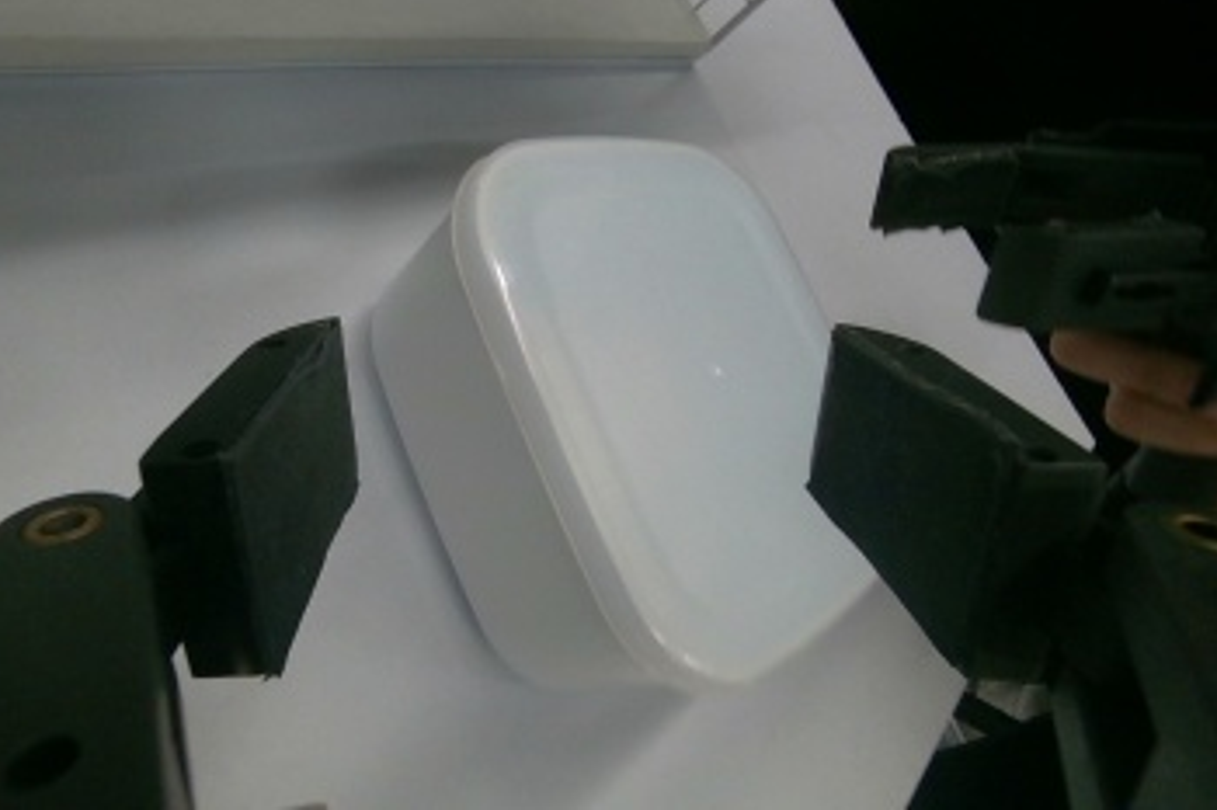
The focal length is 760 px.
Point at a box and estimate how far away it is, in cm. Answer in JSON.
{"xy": [631, 394], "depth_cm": 15.8}
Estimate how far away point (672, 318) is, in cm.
17.4
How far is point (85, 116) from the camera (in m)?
0.18
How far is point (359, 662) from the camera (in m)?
0.17
